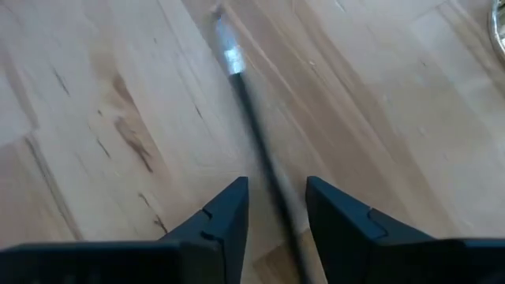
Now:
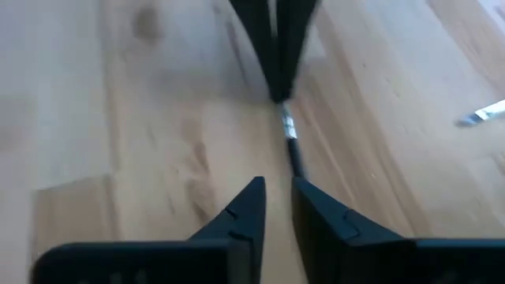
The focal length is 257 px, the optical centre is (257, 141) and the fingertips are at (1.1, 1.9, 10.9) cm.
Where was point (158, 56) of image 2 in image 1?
out of view
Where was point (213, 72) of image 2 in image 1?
out of view
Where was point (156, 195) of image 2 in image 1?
[86, 142]
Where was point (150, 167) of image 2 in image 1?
[70, 116]
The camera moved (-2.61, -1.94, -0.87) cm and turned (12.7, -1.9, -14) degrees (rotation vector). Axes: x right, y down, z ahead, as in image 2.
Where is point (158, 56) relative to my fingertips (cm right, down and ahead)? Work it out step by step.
Same point in image 1: out of view, so can't triangulate
Depth ≈ 16.3 cm
Right of the camera = (x − centre x) × depth ÷ focal length = (158 − 257) × 16.3 ÷ 257 = -6.3 cm
Down from the camera = (y − centre y) × depth ÷ focal length = (56 − 141) × 16.3 ÷ 257 = -5.4 cm
From the fingertips = (right, down, depth) − fingertips = (-6.3, -5.4, 16.3) − (1.1, 1.9, 10.9) = (-7.4, -7.3, 5.4) cm
Between the fingers? no
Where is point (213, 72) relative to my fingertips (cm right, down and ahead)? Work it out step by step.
Same point in image 1: out of view, so can't triangulate
Depth ≈ 15.9 cm
Right of the camera = (x − centre x) × depth ÷ focal length = (213 − 257) × 15.9 ÷ 257 = -2.7 cm
Down from the camera = (y − centre y) × depth ÷ focal length = (72 − 141) × 15.9 ÷ 257 = -4.3 cm
From the fingertips = (right, down, depth) − fingertips = (-2.7, -4.3, 15.9) − (1.1, 1.9, 10.9) = (-3.8, -6.2, 5.0) cm
Between the fingers? no
